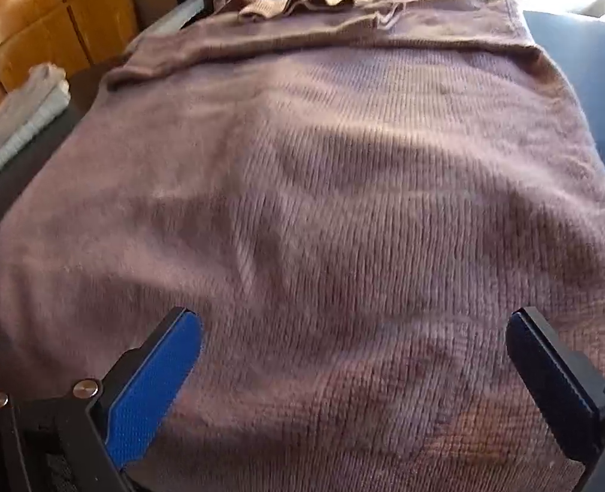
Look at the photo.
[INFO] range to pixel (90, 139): 0.302 metres
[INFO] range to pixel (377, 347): 0.130 metres
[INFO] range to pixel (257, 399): 0.130 metres
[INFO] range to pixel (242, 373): 0.138 metres
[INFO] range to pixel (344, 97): 0.249 metres
